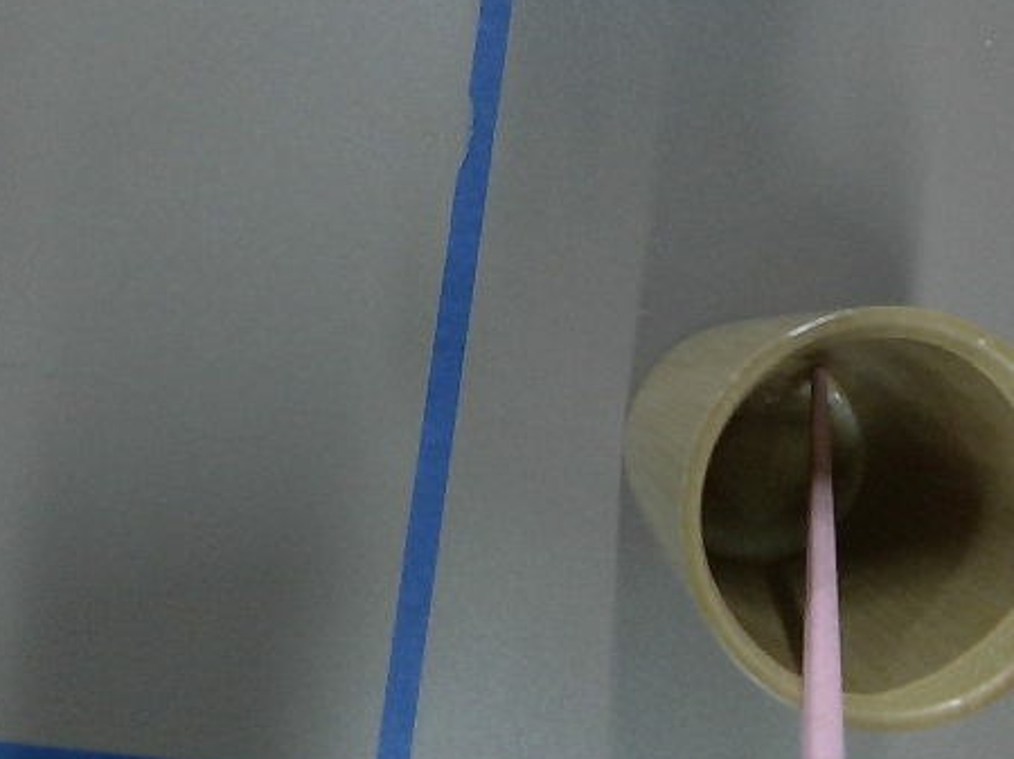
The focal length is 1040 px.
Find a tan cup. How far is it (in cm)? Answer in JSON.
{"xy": [1008, 541], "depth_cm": 22.4}
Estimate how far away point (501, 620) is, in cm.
32.0
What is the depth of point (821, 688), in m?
0.191
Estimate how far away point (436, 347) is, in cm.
32.6
